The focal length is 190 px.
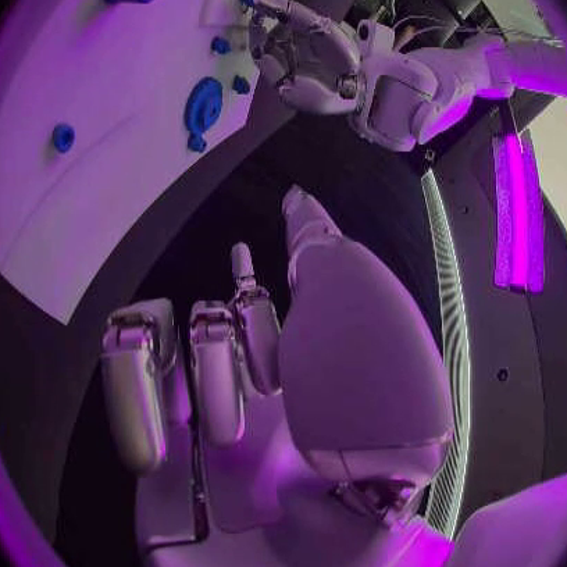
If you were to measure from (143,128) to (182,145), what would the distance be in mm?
80

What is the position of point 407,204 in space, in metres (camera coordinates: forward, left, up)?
(1.537, -1.222, 0.627)

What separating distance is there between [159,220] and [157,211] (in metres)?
0.017

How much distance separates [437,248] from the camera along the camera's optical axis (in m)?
1.465

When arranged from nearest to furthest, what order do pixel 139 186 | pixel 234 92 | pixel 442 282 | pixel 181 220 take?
pixel 139 186 → pixel 234 92 → pixel 181 220 → pixel 442 282

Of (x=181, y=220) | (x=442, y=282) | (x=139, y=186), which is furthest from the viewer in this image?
(x=442, y=282)

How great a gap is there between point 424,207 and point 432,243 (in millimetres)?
450

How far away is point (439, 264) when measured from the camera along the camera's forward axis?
1.377 meters

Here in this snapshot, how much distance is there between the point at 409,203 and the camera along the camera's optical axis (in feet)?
5.131

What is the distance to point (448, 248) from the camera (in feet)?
4.428

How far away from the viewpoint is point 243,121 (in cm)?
32.3

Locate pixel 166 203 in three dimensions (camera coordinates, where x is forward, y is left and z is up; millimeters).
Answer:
(250, 184, 99)

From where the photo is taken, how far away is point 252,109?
327 millimetres

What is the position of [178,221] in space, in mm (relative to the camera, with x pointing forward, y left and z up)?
(315, 198, 92)

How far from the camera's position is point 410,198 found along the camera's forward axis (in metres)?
1.628

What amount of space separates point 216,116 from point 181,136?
5.0cm

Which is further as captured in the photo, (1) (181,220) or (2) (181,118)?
(1) (181,220)

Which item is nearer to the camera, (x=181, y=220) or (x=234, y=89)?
(x=234, y=89)

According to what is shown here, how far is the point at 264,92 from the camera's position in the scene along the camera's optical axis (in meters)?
0.320

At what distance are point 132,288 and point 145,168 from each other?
0.561 feet

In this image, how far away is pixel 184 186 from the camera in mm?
274

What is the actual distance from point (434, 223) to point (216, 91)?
2.276 metres

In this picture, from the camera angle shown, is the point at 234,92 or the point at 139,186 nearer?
the point at 139,186
